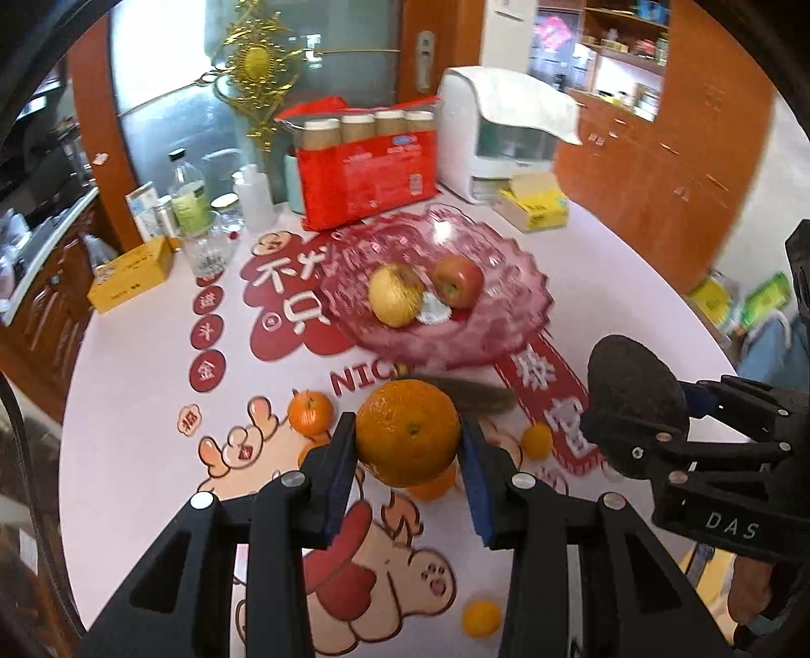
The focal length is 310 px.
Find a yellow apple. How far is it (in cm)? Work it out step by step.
Location: (395, 295)
Edge pixels: (395, 264), (395, 328)
Size in the image = 328 − 264 = 64 px
Real size ≈ 7.2 cm
Depth = focal length × real size ÷ size in the image = 310 × 7.2 ÷ 64 = 34.9 cm
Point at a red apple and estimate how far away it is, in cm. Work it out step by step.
Location: (458, 281)
Edge pixels: (433, 267), (480, 295)
Size in the image = √((480 − 433)² + (295 − 267)²) = 55 px
Real size ≈ 6.4 cm
Depth = focal length × real size ÷ size in the image = 310 × 6.4 ÷ 55 = 36.1 cm
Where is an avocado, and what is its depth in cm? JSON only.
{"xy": [636, 390], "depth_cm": 11.8}
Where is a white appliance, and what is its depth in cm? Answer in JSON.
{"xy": [499, 137], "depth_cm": 48.0}
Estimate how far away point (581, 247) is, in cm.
53.3
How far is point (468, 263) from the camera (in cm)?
36.3
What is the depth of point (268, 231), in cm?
51.5
